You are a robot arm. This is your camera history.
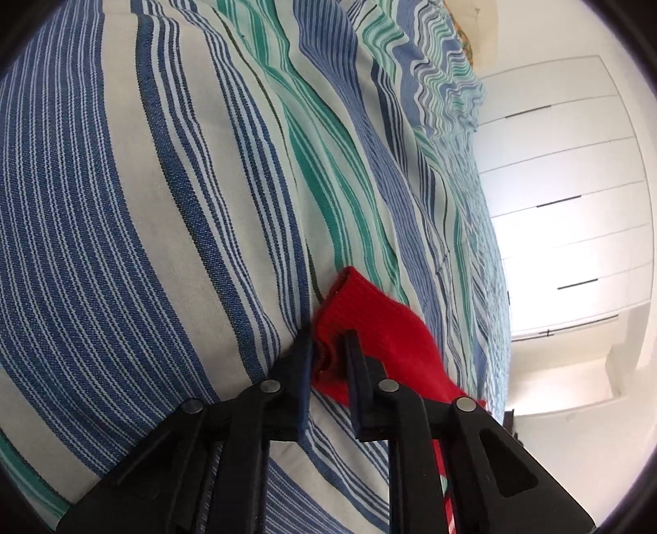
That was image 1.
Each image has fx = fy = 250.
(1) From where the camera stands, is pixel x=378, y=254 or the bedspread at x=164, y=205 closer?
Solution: The bedspread at x=164, y=205, by the look of it.
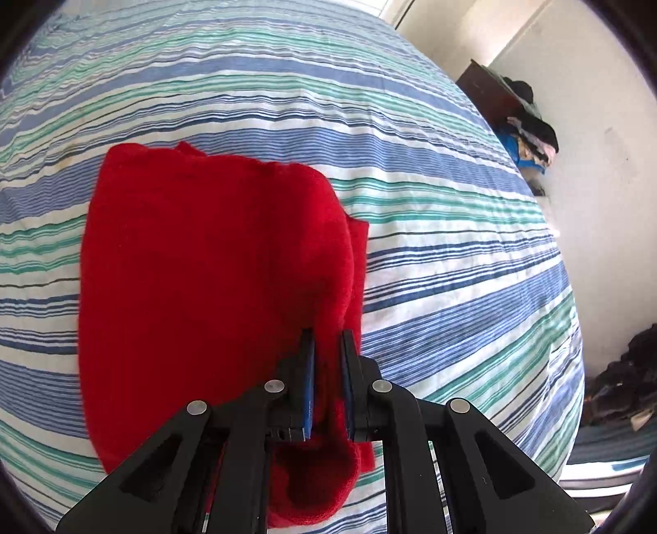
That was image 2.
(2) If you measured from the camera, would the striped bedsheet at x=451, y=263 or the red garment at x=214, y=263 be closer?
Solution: The closer one is the red garment.
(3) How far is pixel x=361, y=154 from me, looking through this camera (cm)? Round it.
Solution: 25cm from the camera.
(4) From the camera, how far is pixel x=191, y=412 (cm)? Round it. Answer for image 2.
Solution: Close to 6cm.
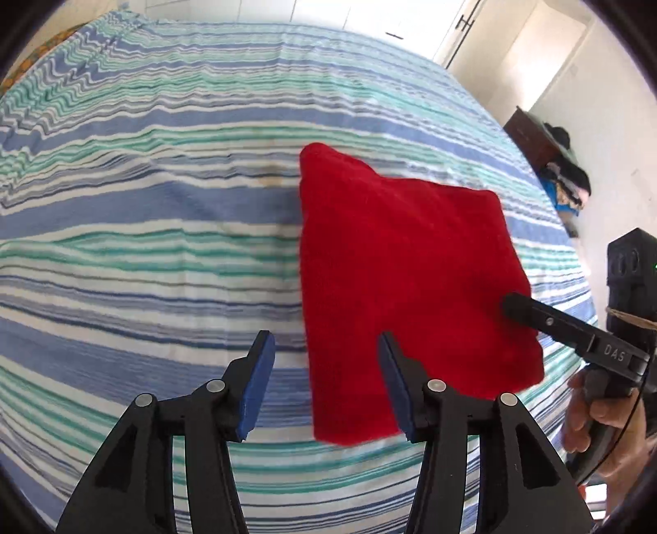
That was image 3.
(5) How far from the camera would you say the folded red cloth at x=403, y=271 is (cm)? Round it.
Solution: The folded red cloth at x=403, y=271 sits about 22cm away.
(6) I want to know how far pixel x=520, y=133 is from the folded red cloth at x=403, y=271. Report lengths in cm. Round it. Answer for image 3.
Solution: Straight line: 185cm.
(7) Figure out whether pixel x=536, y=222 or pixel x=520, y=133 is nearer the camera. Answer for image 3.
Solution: Pixel x=536, y=222 sits closer.
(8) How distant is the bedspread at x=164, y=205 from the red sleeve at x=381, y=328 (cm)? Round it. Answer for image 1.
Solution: 10cm
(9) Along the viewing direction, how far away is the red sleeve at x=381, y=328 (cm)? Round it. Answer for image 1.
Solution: 12cm or so.
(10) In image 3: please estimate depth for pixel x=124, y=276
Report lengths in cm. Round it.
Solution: Around 19cm.
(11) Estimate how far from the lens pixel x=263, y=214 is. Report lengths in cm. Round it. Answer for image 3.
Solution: Around 26cm.
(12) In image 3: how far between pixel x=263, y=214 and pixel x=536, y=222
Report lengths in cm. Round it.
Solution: 57cm
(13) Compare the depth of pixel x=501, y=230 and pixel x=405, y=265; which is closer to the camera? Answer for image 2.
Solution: Pixel x=405, y=265 is nearer.
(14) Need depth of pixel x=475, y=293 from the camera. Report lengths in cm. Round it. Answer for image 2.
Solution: It's 23cm away.
